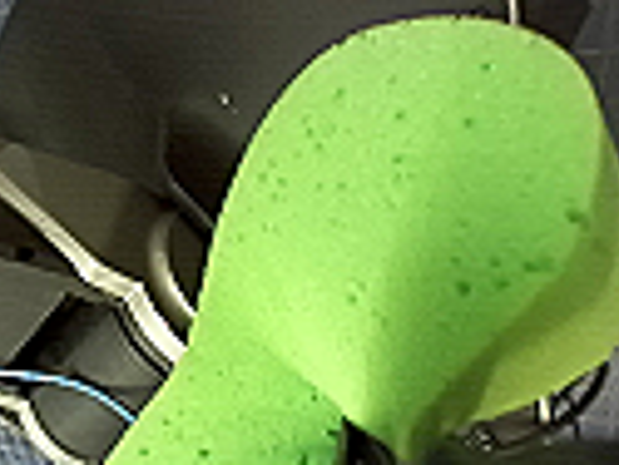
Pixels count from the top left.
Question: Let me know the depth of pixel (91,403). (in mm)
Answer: 270 mm.

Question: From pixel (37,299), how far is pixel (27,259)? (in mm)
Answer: 25 mm.

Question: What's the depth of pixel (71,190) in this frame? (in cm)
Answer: 24.7 cm.

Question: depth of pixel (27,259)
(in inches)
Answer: 8.9 in.

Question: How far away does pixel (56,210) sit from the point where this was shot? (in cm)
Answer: 23.3 cm.

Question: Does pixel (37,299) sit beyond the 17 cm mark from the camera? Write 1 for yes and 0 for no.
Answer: 1

